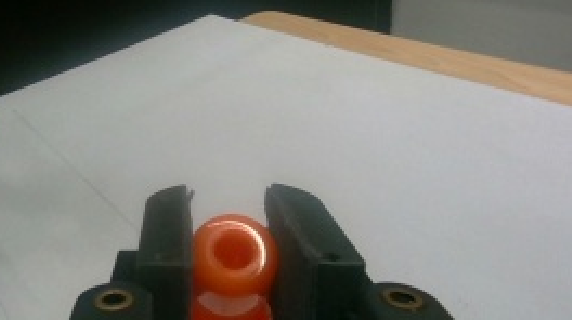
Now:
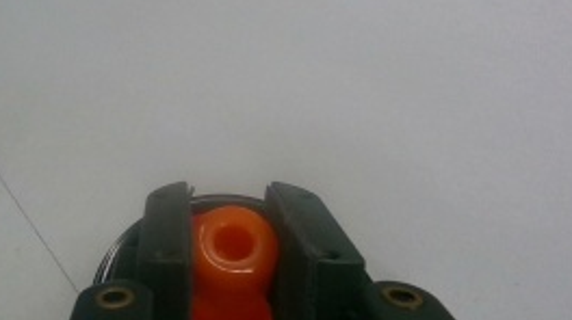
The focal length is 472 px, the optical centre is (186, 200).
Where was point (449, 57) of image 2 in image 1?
[395, 153]
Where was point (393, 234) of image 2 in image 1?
[357, 246]
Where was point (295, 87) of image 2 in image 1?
[302, 177]
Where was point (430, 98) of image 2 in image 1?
[382, 176]
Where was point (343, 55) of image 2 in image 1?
[331, 156]
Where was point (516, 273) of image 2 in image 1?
[423, 260]
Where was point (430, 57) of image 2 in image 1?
[383, 153]
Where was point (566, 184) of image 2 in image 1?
[457, 216]
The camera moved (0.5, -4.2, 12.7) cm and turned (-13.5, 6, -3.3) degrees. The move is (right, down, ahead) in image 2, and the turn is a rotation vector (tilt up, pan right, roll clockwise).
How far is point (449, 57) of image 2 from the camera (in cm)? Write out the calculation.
Match in image 1: (395, 153)
Lens distortion: small
Corrected for the turn = (395, 153) rotated by (13.5, -6, 3.3) degrees = (352, 51)
Parallax in x = 352 − 449 = -97 px
Pixels from centre = 352 − 186 = 166 px
Depth = (focal length × move right − pixels from centre × move ahead) ÷ parallax = (472 × 0.5 − 166 × 12.7) ÷ (-97) = (236 − 2108.2) ÷ (-97) = -1872.2 ÷ (-97) = 19.3 cm
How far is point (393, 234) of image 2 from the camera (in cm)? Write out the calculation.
Match in image 1: (357, 246)
Lens distortion: small
Corrected for the turn = (357, 246) rotated by (13.5, -6, 3.3) degrees = (303, 143)
Parallax in y = 143 − 234 = -91 px
Pixels from centre = 143 − 200 = -57 px
Depth = (focal length × move down − pixels from centre × move ahead) ÷ parallax = (472 × (-4.2) − (-57) × 12.7) ÷ (-91) = (-1982.4 − (-723.9)) ÷ (-91) = -1258.5 ÷ (-91) = 13.8 cm
